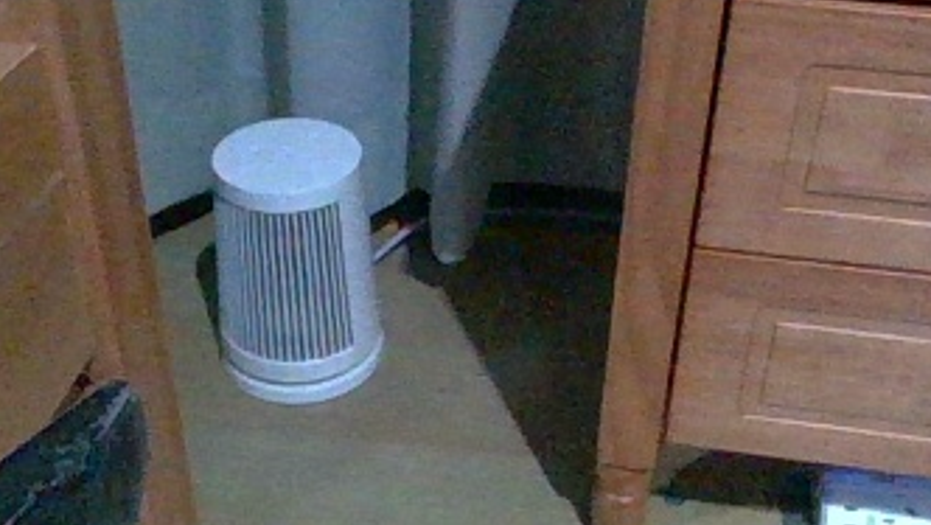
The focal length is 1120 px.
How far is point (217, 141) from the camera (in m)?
0.939
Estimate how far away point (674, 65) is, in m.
0.545
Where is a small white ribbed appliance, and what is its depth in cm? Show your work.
Position in the image: (293, 223)
Edge pixels: (276, 119), (309, 403)
Size in the image = √((309 − 276)² + (403 − 119)²) = 286 px
Physical size ≈ 22.4 cm
Distance from the camera = focal length × physical size / size in the image = 1120 × 22.4 / 286 = 87.7 cm
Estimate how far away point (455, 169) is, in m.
0.945
